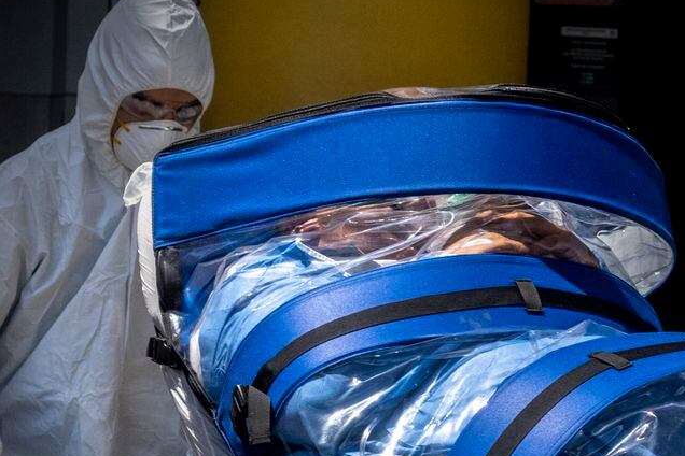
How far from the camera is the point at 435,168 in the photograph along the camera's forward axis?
1935mm

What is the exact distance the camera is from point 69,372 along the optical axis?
2632mm

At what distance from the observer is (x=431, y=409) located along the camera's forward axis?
1669mm

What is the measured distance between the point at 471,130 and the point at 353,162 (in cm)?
15

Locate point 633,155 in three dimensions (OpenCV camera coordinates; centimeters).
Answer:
(39, -10, 208)

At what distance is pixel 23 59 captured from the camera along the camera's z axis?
23.5 feet

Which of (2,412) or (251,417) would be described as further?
(2,412)

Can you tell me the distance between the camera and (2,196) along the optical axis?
8.68 feet

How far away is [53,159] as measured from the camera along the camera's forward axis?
8.92 ft

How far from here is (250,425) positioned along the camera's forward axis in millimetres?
1728

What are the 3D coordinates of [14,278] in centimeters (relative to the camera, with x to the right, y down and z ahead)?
(-54, 8, 264)

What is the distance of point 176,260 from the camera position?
2.06 meters

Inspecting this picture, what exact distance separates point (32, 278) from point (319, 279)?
0.92m

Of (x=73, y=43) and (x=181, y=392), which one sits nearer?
(x=181, y=392)

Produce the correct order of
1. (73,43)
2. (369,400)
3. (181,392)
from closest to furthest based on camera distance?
(369,400) → (181,392) → (73,43)

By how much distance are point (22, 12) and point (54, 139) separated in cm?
458

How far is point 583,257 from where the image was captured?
200cm

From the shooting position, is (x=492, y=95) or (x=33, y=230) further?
(x=33, y=230)

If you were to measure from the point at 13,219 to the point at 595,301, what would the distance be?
1.12 meters

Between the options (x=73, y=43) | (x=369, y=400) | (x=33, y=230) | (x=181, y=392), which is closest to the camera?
(x=369, y=400)

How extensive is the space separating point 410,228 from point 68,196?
915 millimetres

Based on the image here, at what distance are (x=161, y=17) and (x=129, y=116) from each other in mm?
190

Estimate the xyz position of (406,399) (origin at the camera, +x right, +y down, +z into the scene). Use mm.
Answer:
(70, 188, 1703)
